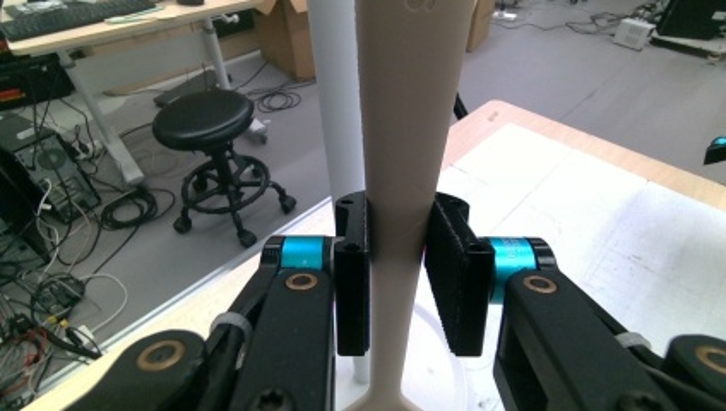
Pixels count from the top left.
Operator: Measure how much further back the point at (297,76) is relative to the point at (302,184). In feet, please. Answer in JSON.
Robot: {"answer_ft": 2.1}
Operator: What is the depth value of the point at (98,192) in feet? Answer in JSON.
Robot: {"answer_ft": 5.0}
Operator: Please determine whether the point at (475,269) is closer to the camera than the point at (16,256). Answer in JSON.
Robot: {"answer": true}
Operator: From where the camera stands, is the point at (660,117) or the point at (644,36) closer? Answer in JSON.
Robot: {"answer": "point at (660,117)"}
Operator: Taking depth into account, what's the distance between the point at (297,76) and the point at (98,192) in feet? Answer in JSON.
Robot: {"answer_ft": 4.0}
